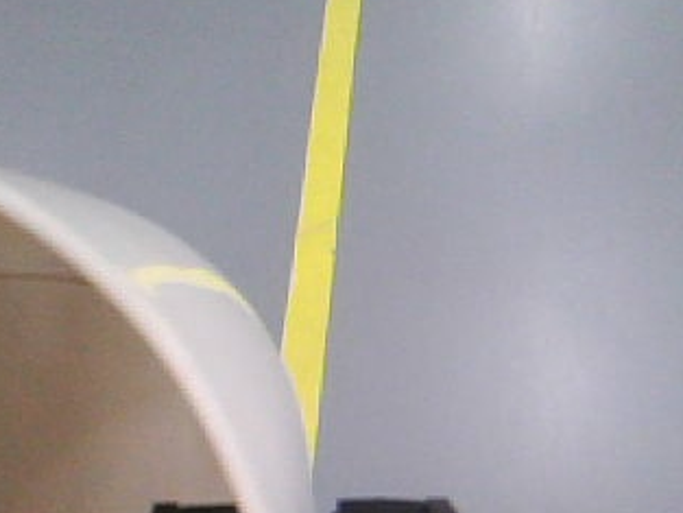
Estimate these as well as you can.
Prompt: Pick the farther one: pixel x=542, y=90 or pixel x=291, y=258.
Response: pixel x=542, y=90

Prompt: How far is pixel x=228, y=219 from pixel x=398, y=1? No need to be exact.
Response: 0.5 metres

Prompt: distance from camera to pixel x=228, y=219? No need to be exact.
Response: 1.4 metres

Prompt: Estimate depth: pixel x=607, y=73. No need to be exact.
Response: 1.7 metres

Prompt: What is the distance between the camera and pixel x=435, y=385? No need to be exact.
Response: 1.3 metres

